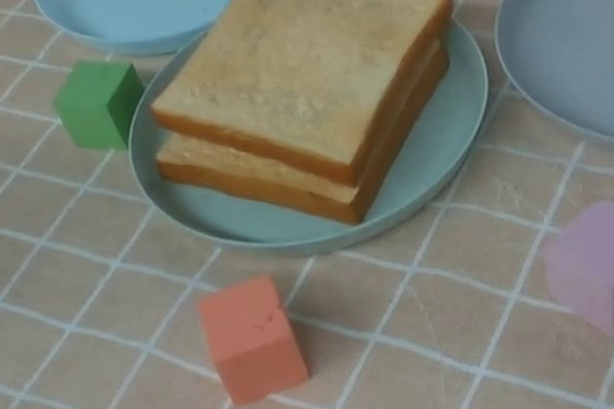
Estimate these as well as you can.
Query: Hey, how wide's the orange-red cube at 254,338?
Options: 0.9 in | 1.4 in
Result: 1.4 in
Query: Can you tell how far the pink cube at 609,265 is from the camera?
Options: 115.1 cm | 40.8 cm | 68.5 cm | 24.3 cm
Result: 40.8 cm
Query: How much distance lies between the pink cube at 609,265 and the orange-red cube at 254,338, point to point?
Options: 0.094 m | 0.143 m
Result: 0.143 m
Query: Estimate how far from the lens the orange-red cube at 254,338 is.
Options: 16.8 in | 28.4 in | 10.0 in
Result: 16.8 in
